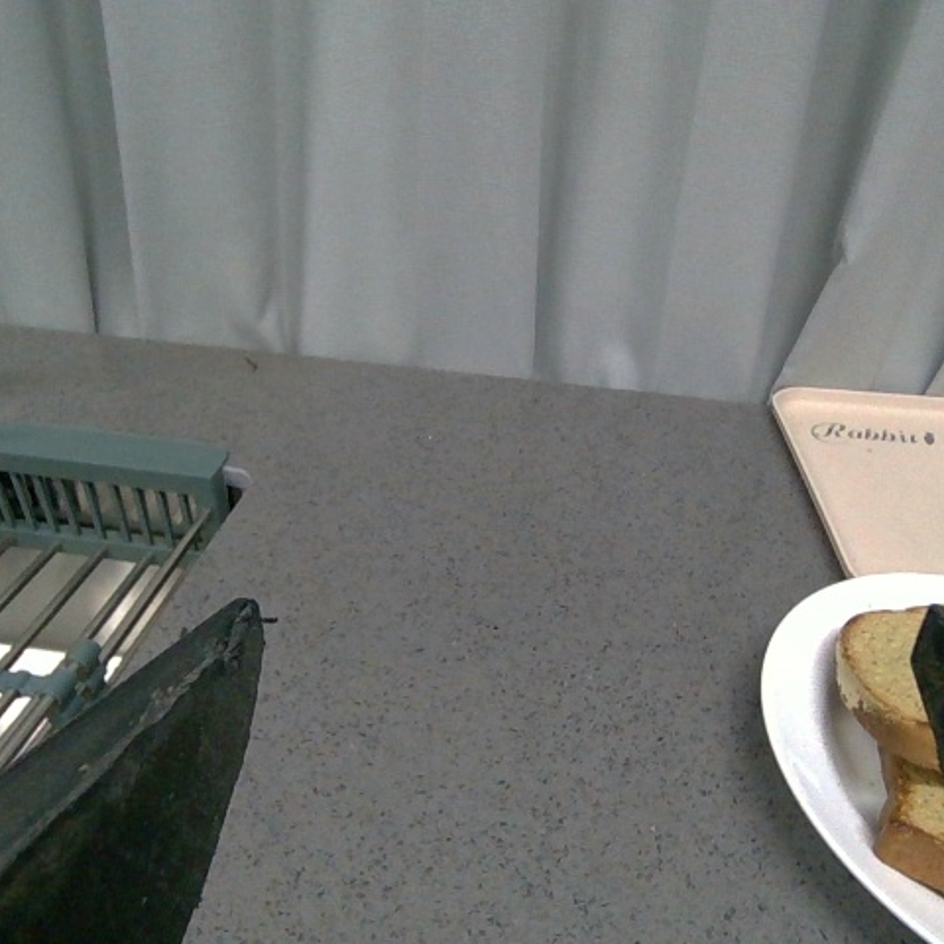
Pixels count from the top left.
range to the plate seen at (805, 689) from gripper tips - 12.1 in
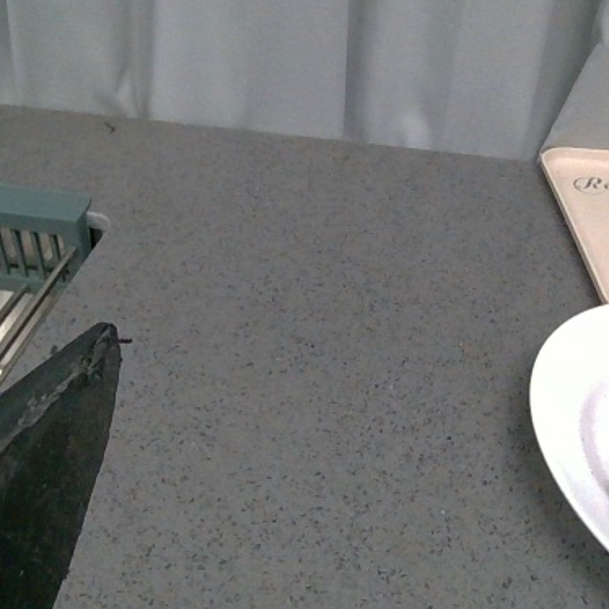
range to the plate seen at (585, 383) from gripper tips - 12.9 in
